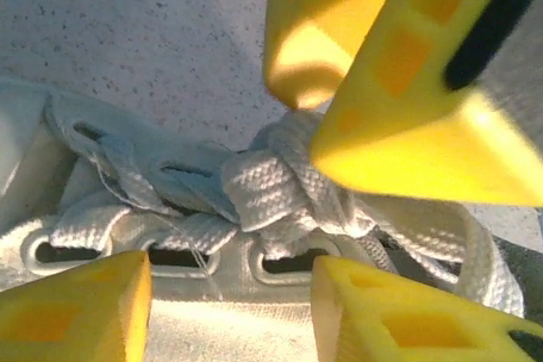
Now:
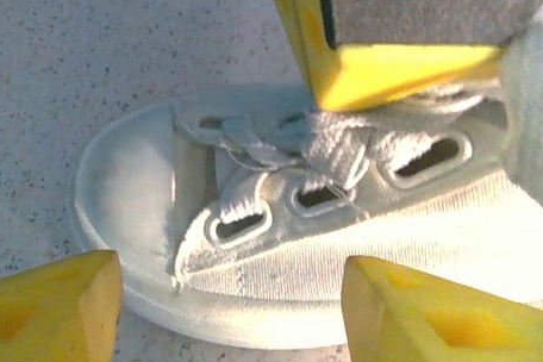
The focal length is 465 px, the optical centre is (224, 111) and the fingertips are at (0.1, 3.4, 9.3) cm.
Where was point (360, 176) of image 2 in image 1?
[228, 252]
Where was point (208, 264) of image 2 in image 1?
[6, 286]
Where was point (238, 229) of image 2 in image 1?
[62, 258]
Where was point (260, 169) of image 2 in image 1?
[128, 202]
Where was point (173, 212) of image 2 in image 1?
out of view
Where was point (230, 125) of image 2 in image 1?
[110, 143]
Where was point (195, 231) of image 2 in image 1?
[12, 240]
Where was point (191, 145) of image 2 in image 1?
[52, 144]
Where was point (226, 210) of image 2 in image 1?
[63, 231]
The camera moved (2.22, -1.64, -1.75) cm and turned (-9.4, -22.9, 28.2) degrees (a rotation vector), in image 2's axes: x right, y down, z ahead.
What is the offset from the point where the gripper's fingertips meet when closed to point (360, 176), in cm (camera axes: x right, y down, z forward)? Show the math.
Same point in image 1: (228, 252)
Lens distortion: small
With the camera's turn undone = (228, 252) rotated by (9.4, 22.9, -28.2) degrees = (470, 117)
Disparity in x = 470 - 360 = 110 px
Pixels from centre = 470 - 224 = 246 px
Depth = (focal length * move right - pixels from centre * move ahead) / disparity = (465 * 2.22 - 246 * (-1.75)) / 110 = (1032.3 - (-430.5)) / 110 = 1462.8 / 110 = 13.3 cm
Right of the camera = (x - centre x) * depth / focal length = (360 - 224) * 13.3 / 465 = 3.9 cm
Down from the camera = (y - centre y) * depth / focal length = (176 - 111) * 13.3 / 465 = 1.9 cm
From the fingertips = (right, down, depth) - fingertips = (3.9, 1.9, 13.3) - (0.1, 3.4, 9.3) = (3.8, -1.5, 4.0) cm
Between the fingers? no
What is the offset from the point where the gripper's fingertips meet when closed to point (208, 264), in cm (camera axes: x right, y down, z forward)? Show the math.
Same point in image 1: (6, 286)
Lens distortion: small
With the camera's turn undone = (6, 286) rotated by (9.4, 22.9, -28.2) degrees = (282, 227)
Disparity in x = 282 - 208 = 74 px
Pixels from centre = 282 - 224 = 58 px
Depth = (focal length * move right - pixels from centre * move ahead) / disparity = (465 * 2.22 - 58 * (-1.75)) / 74 = (1032.3 - (-101.5)) / 74 = 1133.8 / 74 = 15.3 cm
Right of the camera = (x - centre x) * depth / focal length = (208 - 224) * 15.3 / 465 = -0.5 cm
Down from the camera = (y - centre y) * depth / focal length = (264 - 111) * 15.3 / 465 = 5.0 cm
From the fingertips = (right, down, depth) - fingertips = (-0.5, 5.0, 15.3) - (0.1, 3.4, 9.3) = (-0.6, 1.6, 6.0) cm
Between the fingers? no
